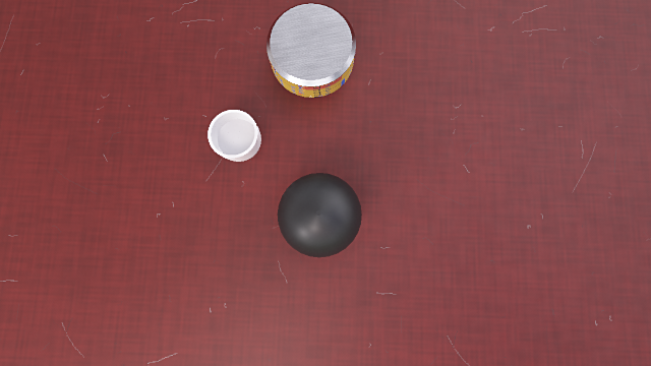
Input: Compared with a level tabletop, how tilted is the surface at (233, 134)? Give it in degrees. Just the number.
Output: 0
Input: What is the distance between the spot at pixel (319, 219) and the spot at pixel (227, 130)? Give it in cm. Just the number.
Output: 15
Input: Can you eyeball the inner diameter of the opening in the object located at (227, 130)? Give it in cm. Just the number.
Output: 4
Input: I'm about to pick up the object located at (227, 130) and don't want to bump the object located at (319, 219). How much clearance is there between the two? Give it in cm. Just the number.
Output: 5
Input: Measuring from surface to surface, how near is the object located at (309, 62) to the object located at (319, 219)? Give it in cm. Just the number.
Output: 8
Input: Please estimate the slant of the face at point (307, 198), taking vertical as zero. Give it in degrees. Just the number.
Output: 67
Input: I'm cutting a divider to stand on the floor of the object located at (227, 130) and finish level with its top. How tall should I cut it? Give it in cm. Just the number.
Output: 2
